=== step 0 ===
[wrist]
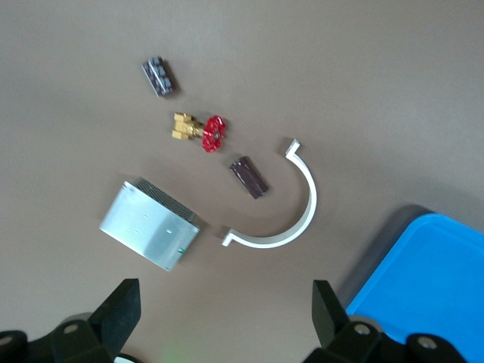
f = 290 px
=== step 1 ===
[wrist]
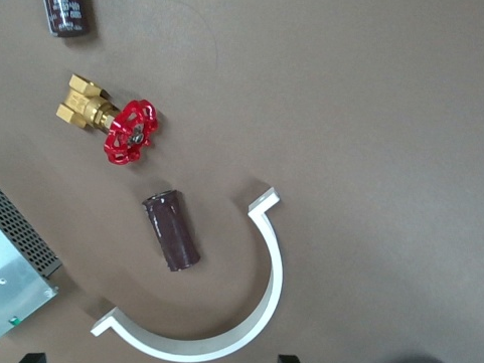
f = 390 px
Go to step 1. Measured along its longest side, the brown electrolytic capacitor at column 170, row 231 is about 62 mm.
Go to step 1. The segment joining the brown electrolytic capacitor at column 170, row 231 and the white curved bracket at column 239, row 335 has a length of 110 mm.
